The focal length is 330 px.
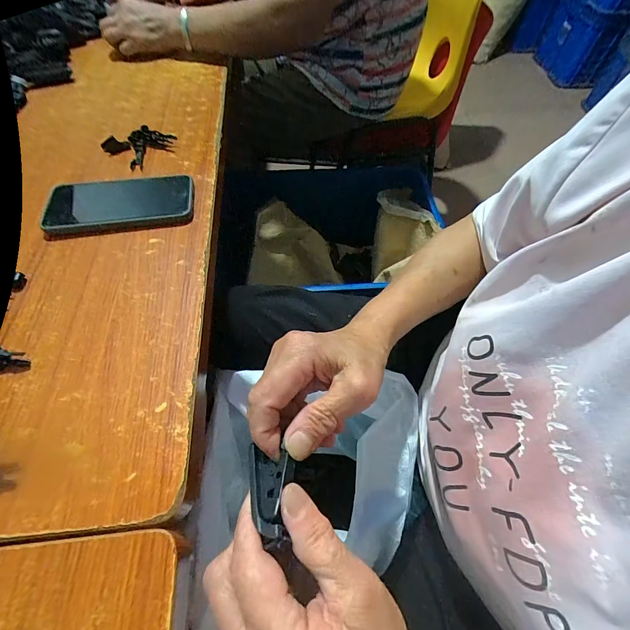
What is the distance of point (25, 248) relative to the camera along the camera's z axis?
14.59 inches

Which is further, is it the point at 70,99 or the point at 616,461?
the point at 70,99

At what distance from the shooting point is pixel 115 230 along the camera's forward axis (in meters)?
0.386

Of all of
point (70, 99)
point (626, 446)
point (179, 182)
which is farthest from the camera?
point (70, 99)

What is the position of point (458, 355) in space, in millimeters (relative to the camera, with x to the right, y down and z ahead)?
(113, 32, 264)

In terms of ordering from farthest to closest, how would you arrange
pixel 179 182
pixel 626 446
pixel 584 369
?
pixel 179 182
pixel 584 369
pixel 626 446

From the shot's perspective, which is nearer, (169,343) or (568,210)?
(568,210)

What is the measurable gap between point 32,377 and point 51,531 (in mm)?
128

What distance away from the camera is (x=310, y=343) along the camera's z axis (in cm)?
22.0

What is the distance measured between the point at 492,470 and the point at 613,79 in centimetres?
261.2

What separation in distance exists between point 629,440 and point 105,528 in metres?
0.315

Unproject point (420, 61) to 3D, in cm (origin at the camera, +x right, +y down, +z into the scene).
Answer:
(31.0, -74.3, 98.1)

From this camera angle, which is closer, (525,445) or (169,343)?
(525,445)

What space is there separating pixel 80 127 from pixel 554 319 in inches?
25.13

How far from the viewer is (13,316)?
12.66 inches

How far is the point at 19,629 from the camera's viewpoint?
0.205m

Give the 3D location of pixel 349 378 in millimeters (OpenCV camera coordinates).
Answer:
(22, 41, 217)

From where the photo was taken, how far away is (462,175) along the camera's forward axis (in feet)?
4.988

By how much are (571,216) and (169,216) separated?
0.375 meters

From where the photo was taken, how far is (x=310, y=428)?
213mm

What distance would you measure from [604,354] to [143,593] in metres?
0.305

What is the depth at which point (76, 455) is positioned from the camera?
0.836 feet

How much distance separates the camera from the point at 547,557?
183 millimetres
